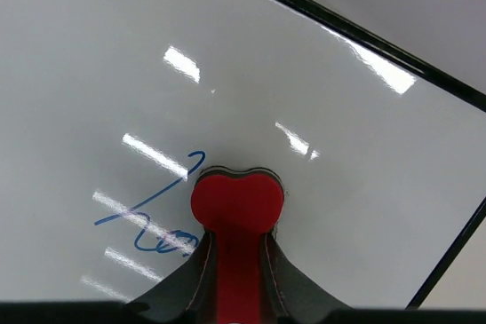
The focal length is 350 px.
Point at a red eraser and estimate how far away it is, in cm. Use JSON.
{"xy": [237, 205], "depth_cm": 14.4}
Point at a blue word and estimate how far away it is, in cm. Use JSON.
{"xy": [168, 241], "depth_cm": 16.2}
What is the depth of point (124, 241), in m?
0.162
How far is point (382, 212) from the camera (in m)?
0.153
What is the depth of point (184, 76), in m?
0.130
